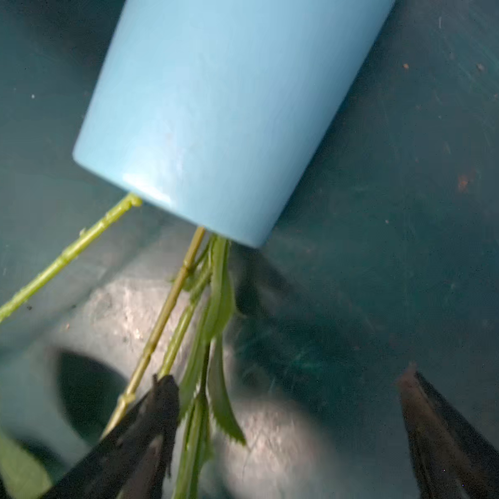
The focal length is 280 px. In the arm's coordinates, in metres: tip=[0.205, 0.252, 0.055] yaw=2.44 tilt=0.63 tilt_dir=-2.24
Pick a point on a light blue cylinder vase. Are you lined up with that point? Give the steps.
Light blue cylinder vase: at (225, 82)
Going straight down, the gripper lands at: (285, 361)
Error right in the image ≈ -0.017 m
Error up in the image ≈ 0.090 m
Image right, in the arm's axes = (cos(yaw), sin(yaw)) = (cos(2.44), sin(2.44)) = (-0.764, 0.645)
Image up, in the arm's axes = (-sin(yaw), cos(yaw)) = (-0.645, -0.764)
Move = error right × image right + error up × image up = -0.017 × (-0.764, 0.645) + 0.090 × (-0.645, -0.764) = (-0.045, -0.080) m
Target = tip + move = (0.205, 0.252) + (-0.045, -0.080) = (0.160, 0.172) m
Distance to move = √((-0.045)² + (-0.080)²) = 0.092 m
Lined up (within 0.02 m)? 0.092 ≥ 0.02, so no
